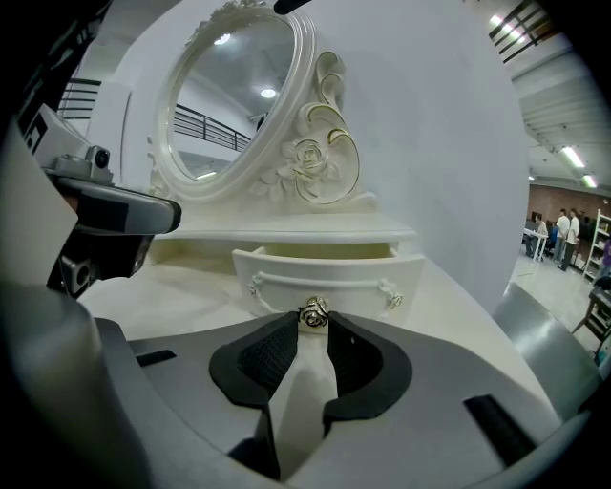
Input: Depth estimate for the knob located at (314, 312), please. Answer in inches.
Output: Looks like 4.0 in.
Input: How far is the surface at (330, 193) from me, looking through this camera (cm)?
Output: Maybe 23.4 cm.
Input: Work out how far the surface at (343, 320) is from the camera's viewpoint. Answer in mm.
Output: It's roughly 87 mm from the lens.
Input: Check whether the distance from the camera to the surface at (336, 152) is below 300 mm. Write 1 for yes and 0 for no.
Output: 1
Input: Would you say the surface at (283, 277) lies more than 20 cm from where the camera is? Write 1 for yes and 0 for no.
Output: 0
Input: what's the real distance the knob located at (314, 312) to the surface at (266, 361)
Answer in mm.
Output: ~47 mm
